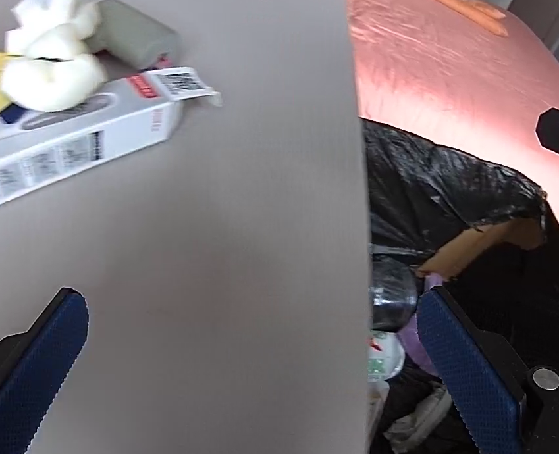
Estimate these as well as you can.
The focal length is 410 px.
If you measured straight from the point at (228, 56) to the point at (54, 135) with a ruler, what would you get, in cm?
15 cm
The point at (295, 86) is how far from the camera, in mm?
253 mm
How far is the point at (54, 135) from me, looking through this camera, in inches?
5 in
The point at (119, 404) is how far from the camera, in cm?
12 cm
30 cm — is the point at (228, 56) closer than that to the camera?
yes
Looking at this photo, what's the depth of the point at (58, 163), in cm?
15 cm
